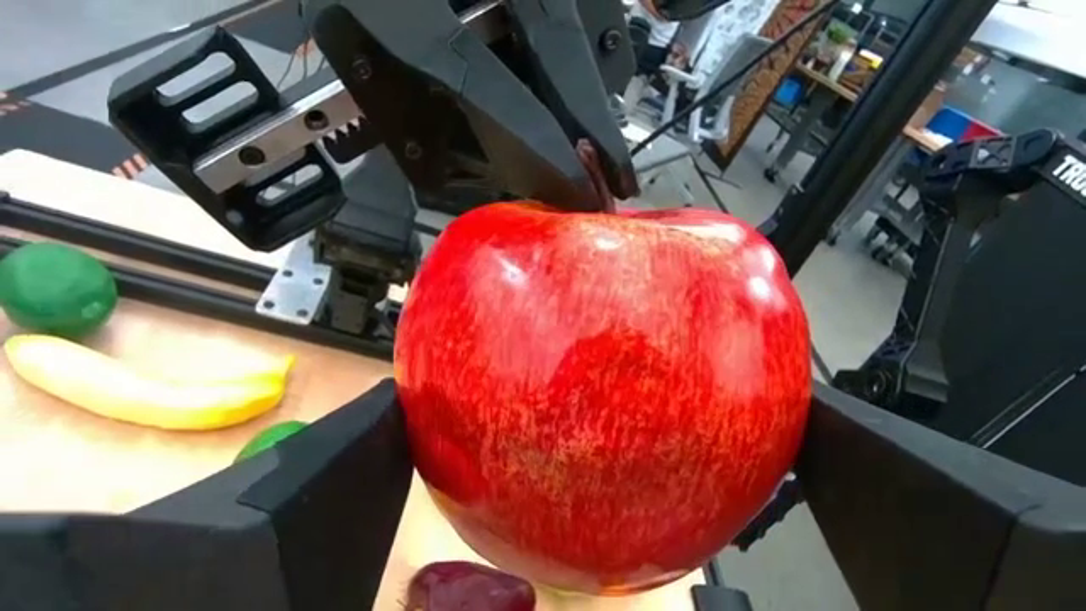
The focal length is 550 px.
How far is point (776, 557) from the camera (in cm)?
166.2
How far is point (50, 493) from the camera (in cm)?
34.8
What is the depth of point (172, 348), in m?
0.464
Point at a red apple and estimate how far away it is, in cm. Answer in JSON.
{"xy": [604, 340], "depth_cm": 7.7}
